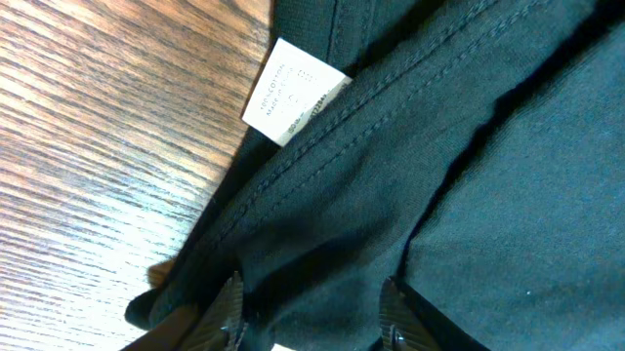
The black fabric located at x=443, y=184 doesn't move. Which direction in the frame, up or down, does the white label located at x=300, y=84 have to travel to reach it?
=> down
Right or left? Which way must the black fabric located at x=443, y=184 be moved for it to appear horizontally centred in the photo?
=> left
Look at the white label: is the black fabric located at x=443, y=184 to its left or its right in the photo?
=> right
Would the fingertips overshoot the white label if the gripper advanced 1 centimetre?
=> no
